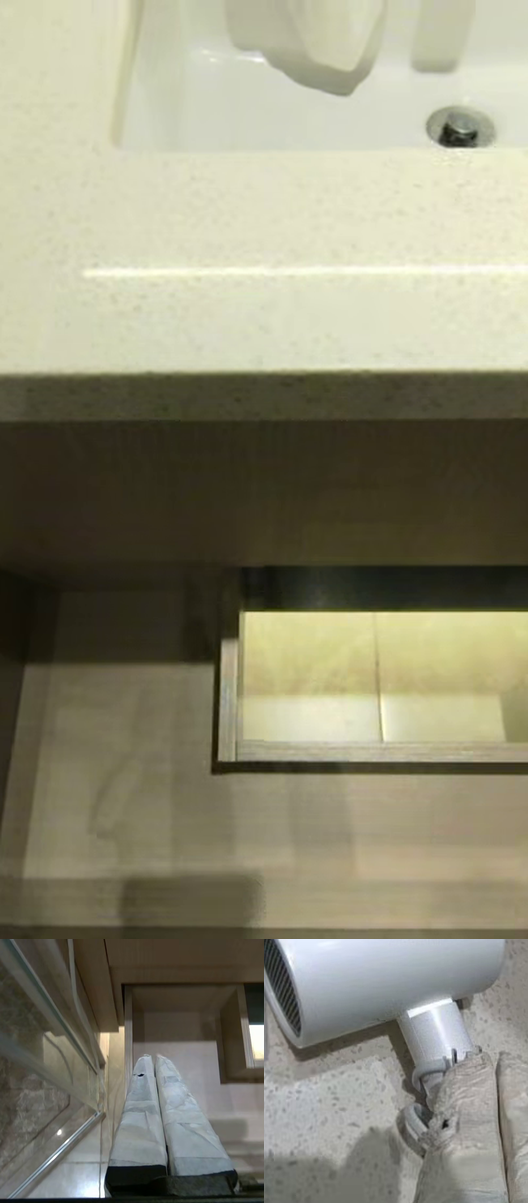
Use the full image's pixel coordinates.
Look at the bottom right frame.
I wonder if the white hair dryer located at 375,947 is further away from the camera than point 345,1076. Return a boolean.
False
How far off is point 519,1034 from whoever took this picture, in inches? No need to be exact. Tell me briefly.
From the lens, point 519,1034 is about 12 inches away.
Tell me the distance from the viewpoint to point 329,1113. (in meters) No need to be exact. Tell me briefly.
The distance between the lens and point 329,1113 is 0.26 meters.
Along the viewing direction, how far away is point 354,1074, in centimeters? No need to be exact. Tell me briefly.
The z-distance from the camera to point 354,1074 is 27 centimeters.
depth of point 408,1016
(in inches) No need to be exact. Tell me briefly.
The distance between the lens and point 408,1016 is 10 inches.
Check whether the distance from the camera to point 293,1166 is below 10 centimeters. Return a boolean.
False
